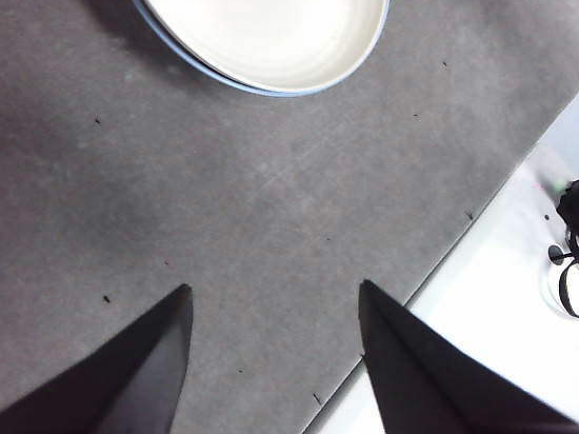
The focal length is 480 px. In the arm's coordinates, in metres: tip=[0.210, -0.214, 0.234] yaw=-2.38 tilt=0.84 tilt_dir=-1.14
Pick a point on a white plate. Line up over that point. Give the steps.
White plate: pixel (248, 3)
Going straight down, the gripper lands at: (166, 356)
Gap right in the picture ≈ 0.032 m
Gap up in the picture ≈ 0.254 m
Picture right, in the arm's axes = (cos(yaw), sin(yaw)) = (cos(-2.38), sin(-2.38)) = (-0.724, -0.690)
Picture up, in the arm's axes = (-sin(yaw), cos(yaw)) = (0.690, -0.724)
Move = gap right × picture right + gap up × picture up = 0.032 × (-0.724, -0.690) + 0.254 × (0.690, -0.724) = (0.152, -0.206) m
Goal = tip + move = (0.210, -0.214) + (0.152, -0.206) = (0.362, -0.420) m
Length of the move = √(0.152² + (-0.206)²) = 0.256 m
Already lined up (within 0.02 m)? 0.256 ≥ 0.02, so no
